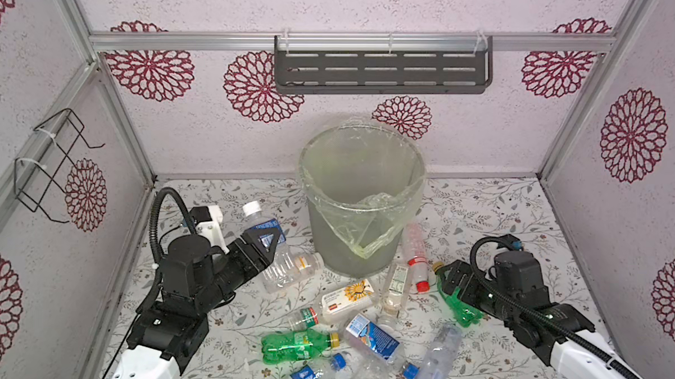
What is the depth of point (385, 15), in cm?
92.0
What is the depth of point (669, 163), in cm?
83.7
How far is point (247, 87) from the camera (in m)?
1.059
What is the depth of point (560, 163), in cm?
120.8
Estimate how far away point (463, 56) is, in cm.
99.6
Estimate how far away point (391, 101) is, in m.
1.104
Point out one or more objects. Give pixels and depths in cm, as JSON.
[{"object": "white bottle red cap", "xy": [413, 242], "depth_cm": 102.0}, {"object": "green soda bottle yellow cap", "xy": [305, 343], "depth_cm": 85.6}, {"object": "translucent green bin liner", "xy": [353, 172], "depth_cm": 97.2}, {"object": "grey mesh waste bin", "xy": [362, 192], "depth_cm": 80.9}]
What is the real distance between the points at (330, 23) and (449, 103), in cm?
37.9
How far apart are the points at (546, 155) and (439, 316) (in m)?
0.627
